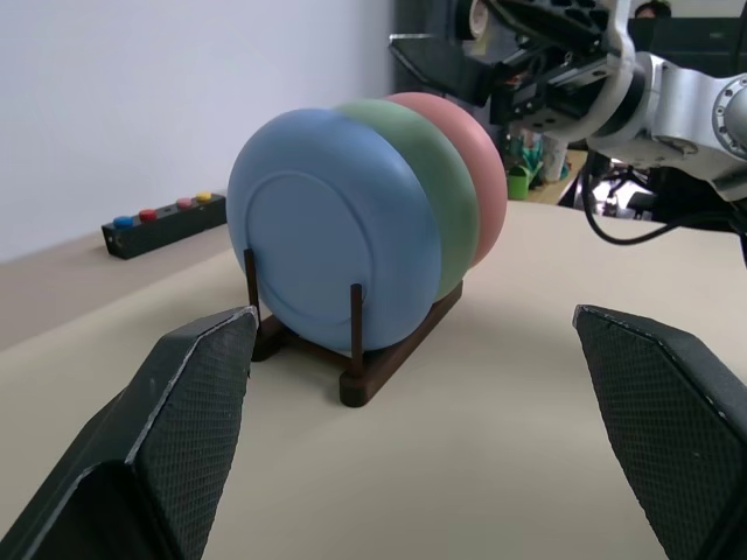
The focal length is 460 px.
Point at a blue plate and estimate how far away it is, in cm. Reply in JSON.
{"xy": [333, 229], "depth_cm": 30.9}
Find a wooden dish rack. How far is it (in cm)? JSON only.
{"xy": [391, 350], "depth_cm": 37.4}
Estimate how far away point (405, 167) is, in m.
0.294
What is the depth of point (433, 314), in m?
0.432
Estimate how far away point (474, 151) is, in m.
0.395
